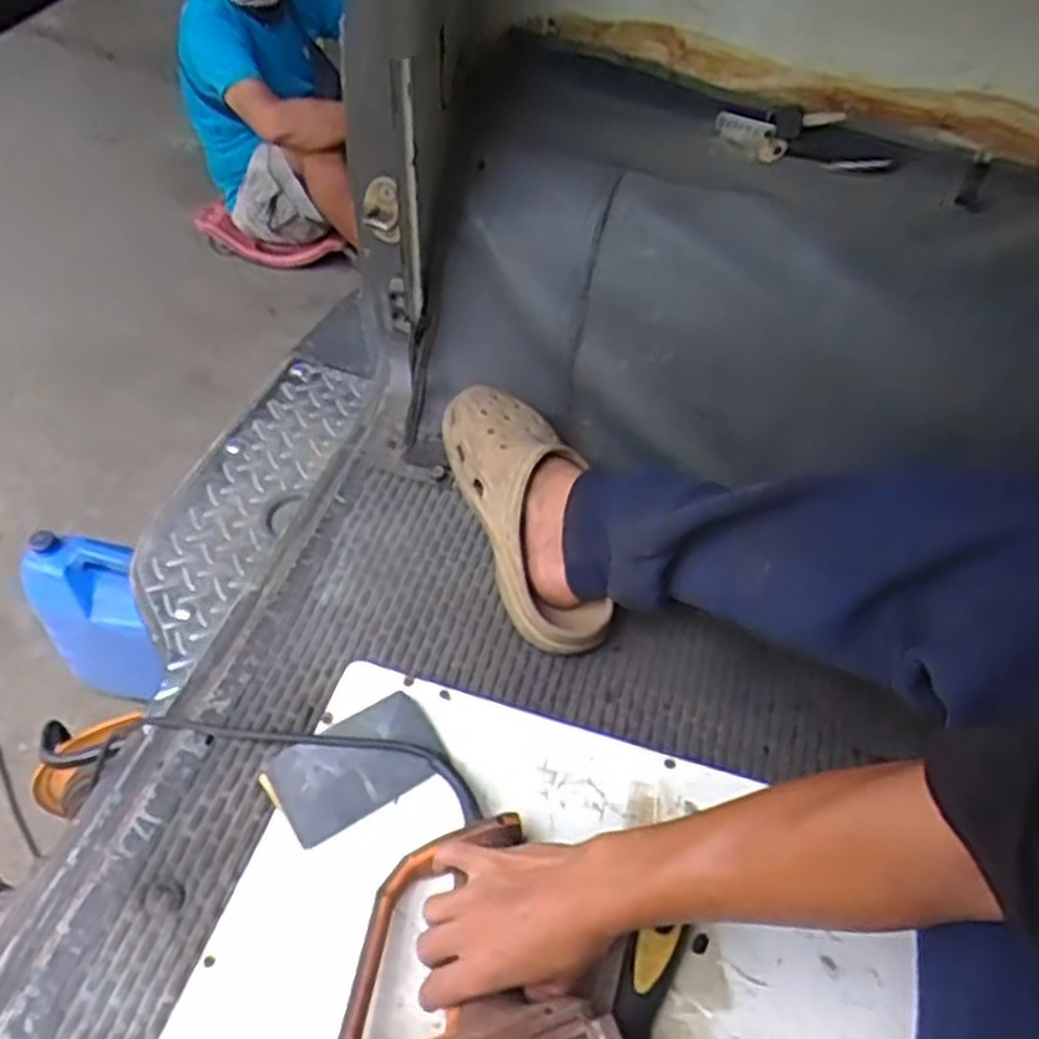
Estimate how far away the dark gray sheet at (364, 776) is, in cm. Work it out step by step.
Opposite edges: (280, 807), (432, 725)
Actual size ≈ 12.1 cm
Size in the image = √((432 - 280)² + (807 - 725)²) = 173 px
Focal length ≈ 900 px
Distance from the camera = focal length · actual size / size in the image = 900 · 12.1 / 173 = 62.9 cm
